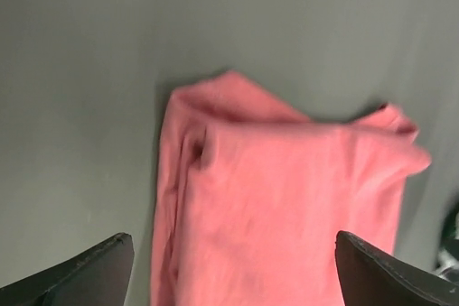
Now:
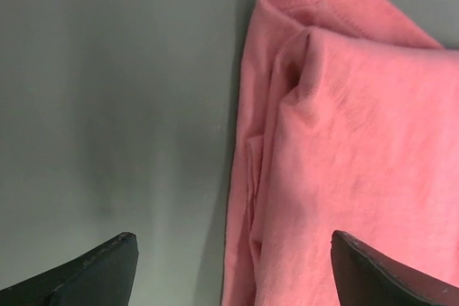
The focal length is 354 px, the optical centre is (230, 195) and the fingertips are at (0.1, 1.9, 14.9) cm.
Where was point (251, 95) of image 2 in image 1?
[168, 161]
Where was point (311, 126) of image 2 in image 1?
[212, 186]
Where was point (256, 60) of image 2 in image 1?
[170, 137]
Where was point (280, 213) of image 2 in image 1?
[191, 248]
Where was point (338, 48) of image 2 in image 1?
[227, 134]
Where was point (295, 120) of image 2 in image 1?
[200, 182]
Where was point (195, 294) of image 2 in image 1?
out of view
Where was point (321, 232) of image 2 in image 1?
[223, 261]
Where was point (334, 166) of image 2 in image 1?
[231, 212]
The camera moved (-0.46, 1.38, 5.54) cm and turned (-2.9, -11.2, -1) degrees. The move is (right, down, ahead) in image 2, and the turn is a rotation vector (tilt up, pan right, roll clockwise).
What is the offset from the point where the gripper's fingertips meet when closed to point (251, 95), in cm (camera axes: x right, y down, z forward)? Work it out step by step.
Same point in image 1: (168, 161)
Lens distortion: small
Without the rotation = (168, 161) rotated by (2.9, 11.2, 1) degrees = (238, 143)
Shift in y = 143 - 95 = 48 px
Pixels from centre = 143 - 195 = -52 px
Depth = (focal length * move down - pixels from centre * move ahead) / shift = (354 * 1.38 - (-52) * 5.54) / 48 = (488.52 - (-288.08)) / 48 = 776.6 / 48 = 16.2 cm
Right of the camera = (x - centre x) * depth / focal length = (251 - 230) * 16.2 / 354 = 1.0 cm
Down from the camera = (y - centre y) * depth / focal length = (95 - 195) * 16.2 / 354 = -4.6 cm
Offset = (right, down, depth) - fingertips = (1.0, -4.6, 16.2) - (0.1, 1.9, 14.9) = (0.9, -6.5, 1.3) cm
Would closing now pinch that exact spot? no
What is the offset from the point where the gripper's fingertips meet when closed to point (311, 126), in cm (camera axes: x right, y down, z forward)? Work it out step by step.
Same point in image 1: (212, 186)
Lens distortion: small
Without the rotation = (212, 186) rotated by (2.9, 11.2, 1) degrees = (282, 168)
Shift in y = 168 - 126 = 42 px
Pixels from centre = 168 - 195 = -27 px
Depth = (focal length * move down - pixels from centre * move ahead) / shift = (354 * 1.38 - (-27) * 5.54) / 42 = (488.52 - (-149.58)) / 42 = 638.1 / 42 = 15.2 cm
Right of the camera = (x - centre x) * depth / focal length = (311 - 230) * 15.2 / 354 = 3.5 cm
Down from the camera = (y - centre y) * depth / focal length = (126 - 195) * 15.2 / 354 = -3.0 cm
Offset = (right, down, depth) - fingertips = (3.5, -3.0, 15.2) - (0.1, 1.9, 14.9) = (3.4, -4.9, 0.3) cm
Would closing now pinch that exact spot? no
